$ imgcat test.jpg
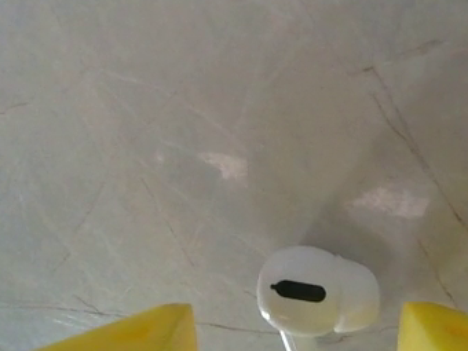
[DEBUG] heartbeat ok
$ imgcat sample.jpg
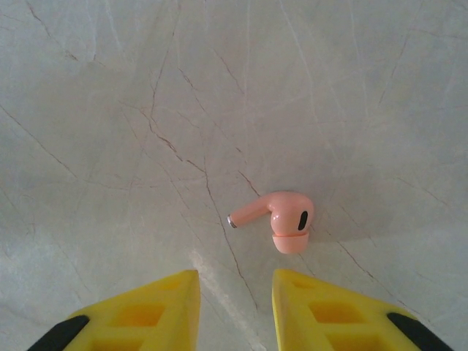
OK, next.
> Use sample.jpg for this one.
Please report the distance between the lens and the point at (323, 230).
Roughly 4.2 inches from the viewpoint.
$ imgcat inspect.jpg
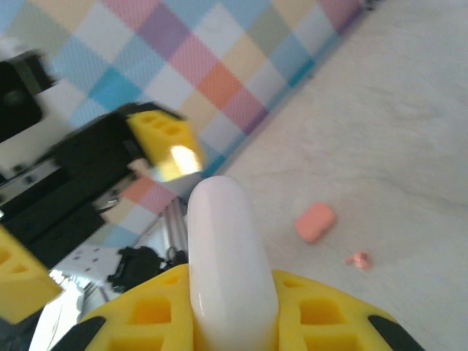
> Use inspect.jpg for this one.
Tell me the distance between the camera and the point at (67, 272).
17.6 inches, roughly.
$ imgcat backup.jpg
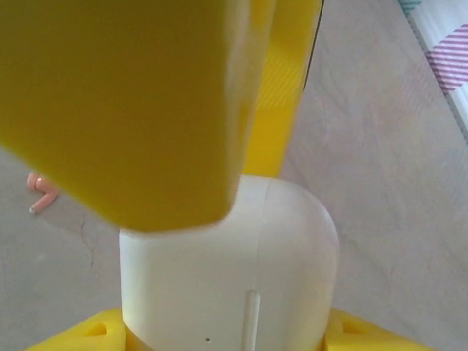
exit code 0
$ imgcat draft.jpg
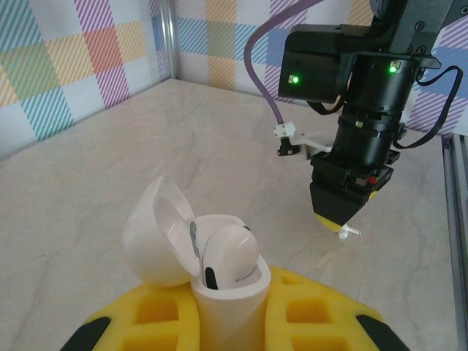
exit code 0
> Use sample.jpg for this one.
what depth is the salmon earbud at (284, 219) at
That's 3.9 inches.
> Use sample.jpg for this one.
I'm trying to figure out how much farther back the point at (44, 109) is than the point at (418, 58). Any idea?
2.1 inches farther.
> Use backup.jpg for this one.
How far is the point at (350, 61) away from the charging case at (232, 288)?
It comes to 20.7 inches.
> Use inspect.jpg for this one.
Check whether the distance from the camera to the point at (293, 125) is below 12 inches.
no
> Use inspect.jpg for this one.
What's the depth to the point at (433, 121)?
About 15.4 inches.
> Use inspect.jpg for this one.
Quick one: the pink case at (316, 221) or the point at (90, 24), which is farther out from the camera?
Probably the point at (90, 24).
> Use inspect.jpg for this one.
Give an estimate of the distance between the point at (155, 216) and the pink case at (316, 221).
That's roughly 21.6 inches.
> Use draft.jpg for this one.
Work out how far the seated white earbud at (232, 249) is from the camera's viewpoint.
Roughly 2.8 inches.
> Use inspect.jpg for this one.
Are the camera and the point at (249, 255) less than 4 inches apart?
yes
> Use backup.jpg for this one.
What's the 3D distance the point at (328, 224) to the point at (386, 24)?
It comes to 25.9 inches.
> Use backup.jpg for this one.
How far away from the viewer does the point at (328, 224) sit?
That's 2.8 inches.
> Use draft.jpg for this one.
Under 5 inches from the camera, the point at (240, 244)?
yes
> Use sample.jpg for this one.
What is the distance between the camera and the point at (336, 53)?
About 4.2 inches from the camera.
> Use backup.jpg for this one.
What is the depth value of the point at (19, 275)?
Roughly 9.4 inches from the viewpoint.
